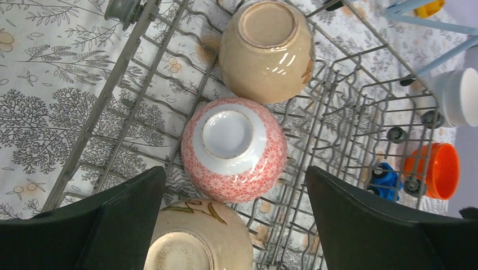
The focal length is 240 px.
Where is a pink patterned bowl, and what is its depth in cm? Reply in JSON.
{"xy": [234, 143], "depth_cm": 21.5}
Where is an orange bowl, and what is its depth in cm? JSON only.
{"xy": [442, 174], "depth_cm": 50.5}
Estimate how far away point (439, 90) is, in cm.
48.0
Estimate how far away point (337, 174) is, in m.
0.411
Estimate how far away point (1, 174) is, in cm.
20.4
